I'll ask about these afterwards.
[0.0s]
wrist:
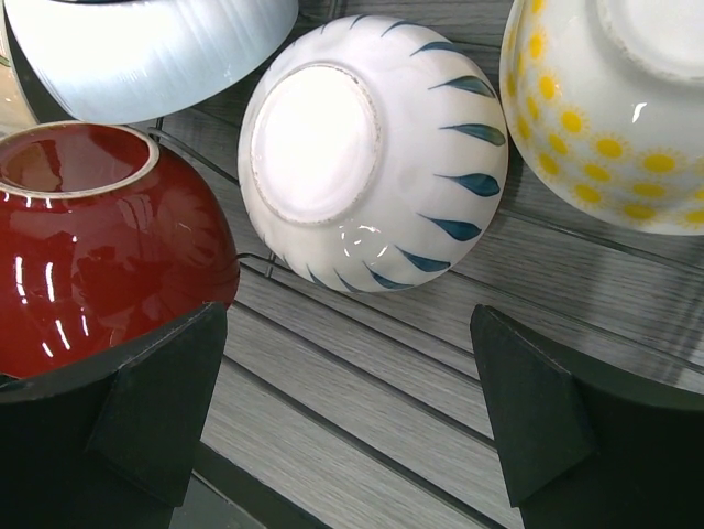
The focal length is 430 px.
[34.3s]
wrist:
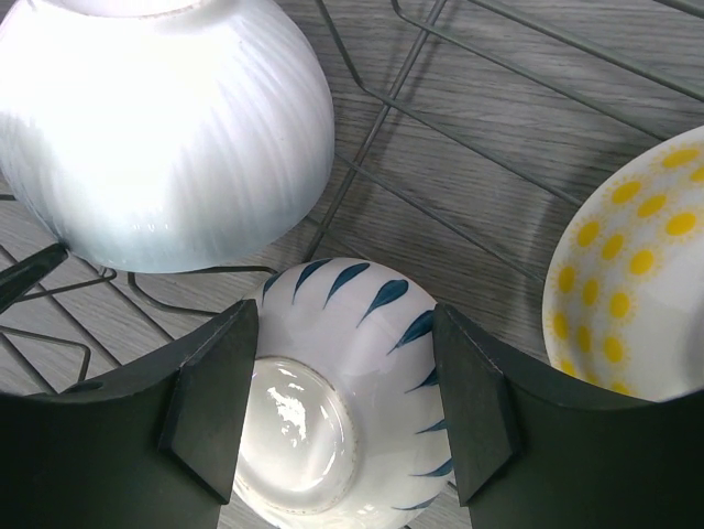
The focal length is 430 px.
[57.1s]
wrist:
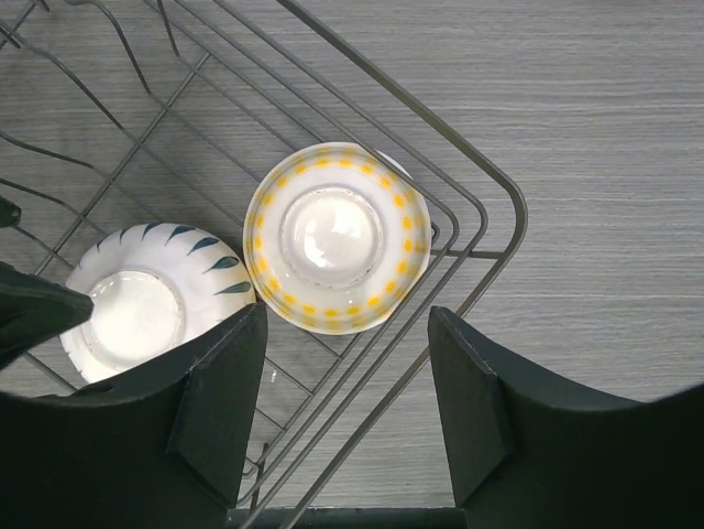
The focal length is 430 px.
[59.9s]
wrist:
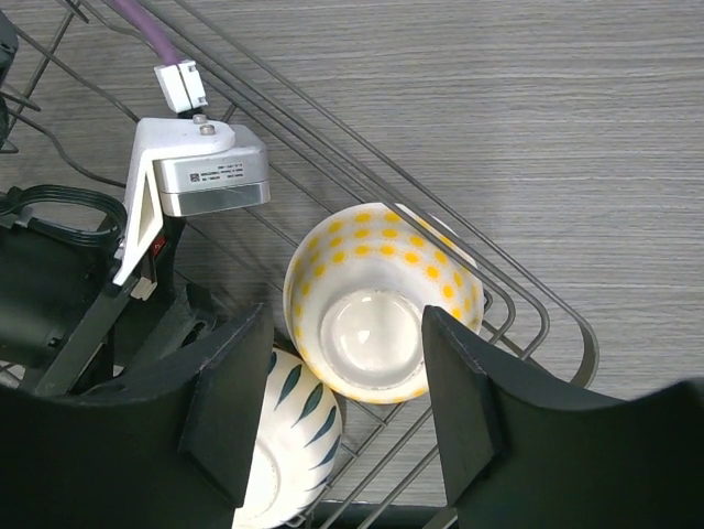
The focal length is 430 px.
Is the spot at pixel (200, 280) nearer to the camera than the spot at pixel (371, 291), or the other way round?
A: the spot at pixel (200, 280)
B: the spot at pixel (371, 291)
B
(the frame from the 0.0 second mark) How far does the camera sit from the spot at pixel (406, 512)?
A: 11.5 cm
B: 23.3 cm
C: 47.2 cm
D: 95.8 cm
B
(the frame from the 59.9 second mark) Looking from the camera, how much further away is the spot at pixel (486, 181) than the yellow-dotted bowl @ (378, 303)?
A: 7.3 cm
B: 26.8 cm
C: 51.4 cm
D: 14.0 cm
A
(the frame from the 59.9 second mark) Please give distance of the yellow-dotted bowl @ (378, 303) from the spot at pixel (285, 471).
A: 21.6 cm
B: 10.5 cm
B
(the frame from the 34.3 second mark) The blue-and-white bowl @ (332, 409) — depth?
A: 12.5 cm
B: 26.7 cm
A
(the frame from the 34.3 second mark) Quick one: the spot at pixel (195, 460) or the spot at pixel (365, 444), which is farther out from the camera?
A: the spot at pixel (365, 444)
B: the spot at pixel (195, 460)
A
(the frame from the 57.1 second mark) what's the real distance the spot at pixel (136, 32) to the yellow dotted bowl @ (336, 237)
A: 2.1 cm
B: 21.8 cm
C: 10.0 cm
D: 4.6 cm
B
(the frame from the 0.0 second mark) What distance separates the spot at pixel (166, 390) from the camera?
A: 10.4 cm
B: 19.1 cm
A
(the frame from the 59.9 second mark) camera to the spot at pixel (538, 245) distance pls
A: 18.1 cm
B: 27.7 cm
B
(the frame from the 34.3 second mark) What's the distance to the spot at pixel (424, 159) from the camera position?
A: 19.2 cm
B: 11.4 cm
A
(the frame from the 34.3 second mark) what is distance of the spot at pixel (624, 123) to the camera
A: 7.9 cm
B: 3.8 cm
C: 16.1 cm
C
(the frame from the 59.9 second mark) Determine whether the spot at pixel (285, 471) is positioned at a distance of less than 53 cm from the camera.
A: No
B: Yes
B
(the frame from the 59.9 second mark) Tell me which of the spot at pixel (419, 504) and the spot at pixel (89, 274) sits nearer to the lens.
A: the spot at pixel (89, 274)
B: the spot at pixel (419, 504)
A
